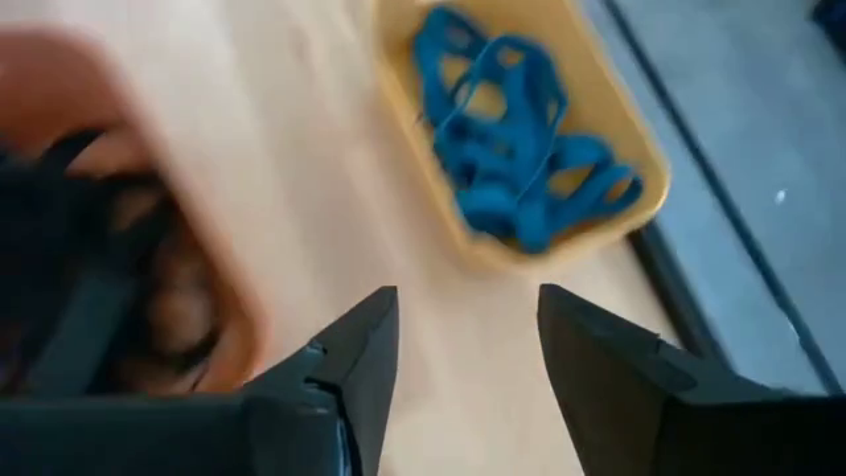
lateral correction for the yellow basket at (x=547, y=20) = right
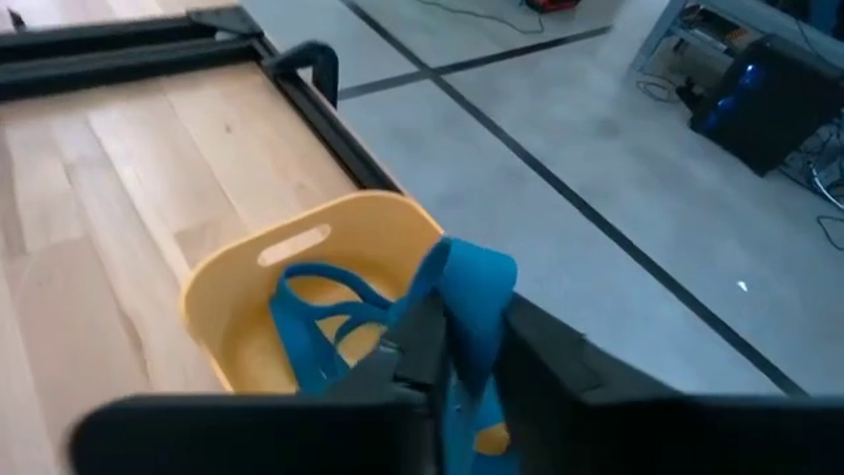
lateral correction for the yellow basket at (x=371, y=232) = left
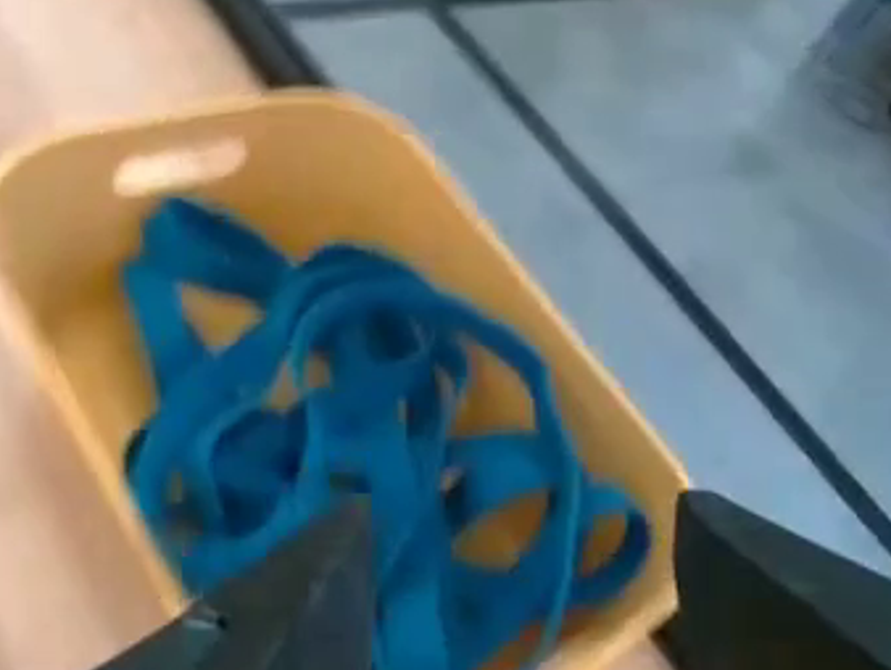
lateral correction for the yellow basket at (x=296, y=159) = left
